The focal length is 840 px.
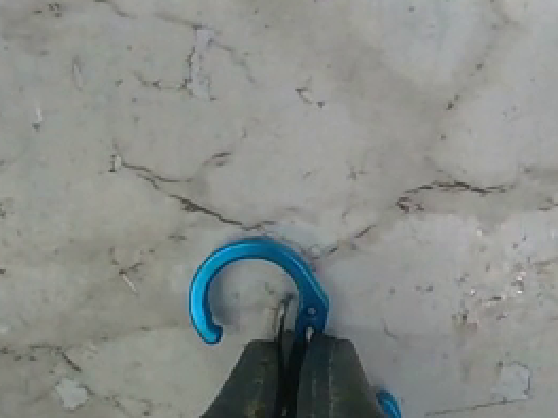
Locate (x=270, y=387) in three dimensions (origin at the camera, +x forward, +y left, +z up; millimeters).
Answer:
(116, 1, -25)

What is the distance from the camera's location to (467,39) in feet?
0.45

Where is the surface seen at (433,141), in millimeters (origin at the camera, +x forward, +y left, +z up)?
(142, -27, 12)

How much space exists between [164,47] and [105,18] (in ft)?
0.04

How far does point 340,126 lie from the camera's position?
0.470 feet

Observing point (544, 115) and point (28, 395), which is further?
point (28, 395)

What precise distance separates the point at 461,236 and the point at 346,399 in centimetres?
4.8

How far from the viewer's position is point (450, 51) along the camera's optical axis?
0.14m

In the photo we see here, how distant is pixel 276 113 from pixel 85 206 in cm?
3.8

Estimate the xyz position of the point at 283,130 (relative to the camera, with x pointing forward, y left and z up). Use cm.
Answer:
(14.4, -0.1, 1.3)

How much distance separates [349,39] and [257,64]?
0.62 inches

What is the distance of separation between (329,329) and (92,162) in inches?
2.02

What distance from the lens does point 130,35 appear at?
14.3cm

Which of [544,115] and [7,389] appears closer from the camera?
[544,115]

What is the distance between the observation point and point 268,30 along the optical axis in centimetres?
14.1

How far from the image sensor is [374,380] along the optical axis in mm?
153

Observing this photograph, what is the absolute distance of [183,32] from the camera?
0.467 ft

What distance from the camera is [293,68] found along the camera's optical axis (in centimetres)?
14.2

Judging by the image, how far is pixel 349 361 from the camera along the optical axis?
0.409 feet

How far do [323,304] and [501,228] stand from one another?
0.03 metres

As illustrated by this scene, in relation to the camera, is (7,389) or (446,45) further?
(7,389)
